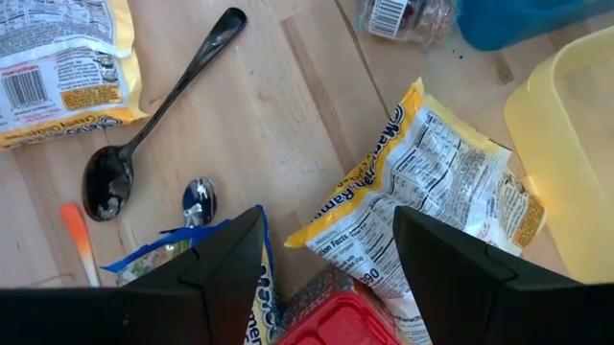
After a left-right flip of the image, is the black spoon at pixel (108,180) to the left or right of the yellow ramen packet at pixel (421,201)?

right

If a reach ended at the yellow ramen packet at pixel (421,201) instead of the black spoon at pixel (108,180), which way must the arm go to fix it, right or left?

left

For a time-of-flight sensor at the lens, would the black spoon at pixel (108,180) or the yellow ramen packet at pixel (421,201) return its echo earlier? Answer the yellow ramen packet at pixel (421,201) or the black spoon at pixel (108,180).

the yellow ramen packet

